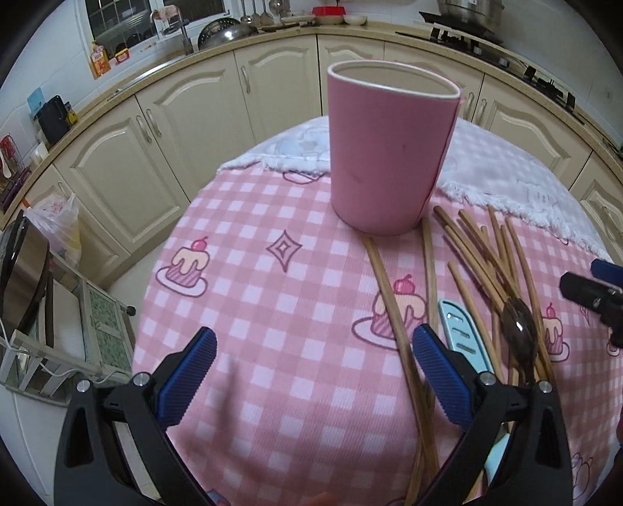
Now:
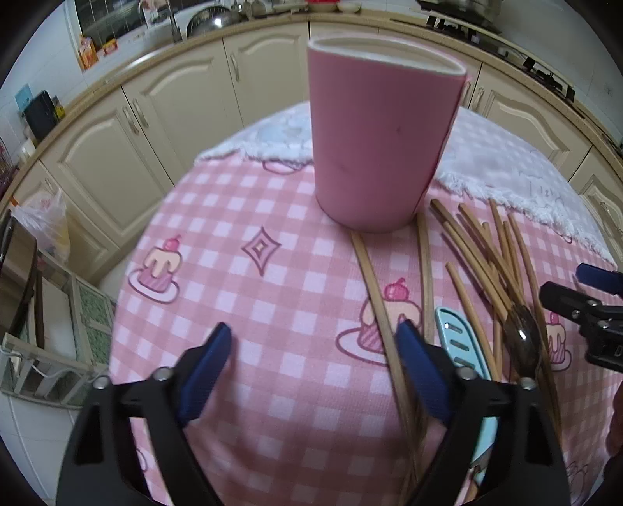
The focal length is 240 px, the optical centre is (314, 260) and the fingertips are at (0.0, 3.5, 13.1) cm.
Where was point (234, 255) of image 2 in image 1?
[259, 254]
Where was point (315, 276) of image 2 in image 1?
[332, 272]
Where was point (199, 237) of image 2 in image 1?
[226, 238]
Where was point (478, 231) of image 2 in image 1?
[477, 234]
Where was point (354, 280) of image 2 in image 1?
[367, 276]
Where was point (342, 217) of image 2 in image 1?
[355, 222]
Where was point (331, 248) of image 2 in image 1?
[347, 248]
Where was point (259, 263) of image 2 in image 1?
[283, 261]
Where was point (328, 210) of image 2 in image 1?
[343, 216]
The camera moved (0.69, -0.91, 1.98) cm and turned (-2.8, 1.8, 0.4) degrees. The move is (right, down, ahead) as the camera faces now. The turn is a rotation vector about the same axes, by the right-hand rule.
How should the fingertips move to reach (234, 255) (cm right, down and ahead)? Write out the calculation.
Match in image 1: (259, 254)
Lens distortion: too large to triangulate
Depth by eye ≈ 14.9 cm
Right of the camera = (x − centre x) × depth / focal length = (234 − 314) × 14.9 / 240 = -5.0 cm
Down from the camera = (y − centre y) × depth / focal length = (255 − 260) × 14.9 / 240 = -0.3 cm
Offset = (right, down, depth) − fingertips = (-5.0, -0.3, 14.9) − (0.0, 3.5, 13.1) = (-5.0, -3.8, 1.8) cm
Would closing now pinch that exact spot? no
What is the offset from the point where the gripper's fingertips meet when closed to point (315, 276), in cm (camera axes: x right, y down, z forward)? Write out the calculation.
Match in image 1: (332, 272)
Lens distortion: small
With the camera's turn undone = (332, 272) rotated by (2.8, -1.8, -0.4) degrees = (324, 260)
Parallax in y = 260 − 276 = -16 px
Pixels from centre = 260 − 260 = 0 px
Depth = (focal length × move down − pixels from centre × move ahead) / parallax = (240 × (-0.91) − 0 × 1.98) / (-16) = (-218.4 − 0) / (-16) = -218.4 / (-16) = 13.7 cm
Right of the camera = (x − centre x) × depth / focal length = (315 − 314) × 13.7 / 240 = 0.1 cm
Down from the camera = (y − centre y) × depth / focal length = (276 − 260) × 13.7 / 240 = 0.9 cm
Offset = (right, down, depth) − fingertips = (0.1, 0.9, 13.7) − (0.0, 3.5, 13.1) = (0.1, -2.6, 0.6) cm
Would closing now pinch that exact spot? no
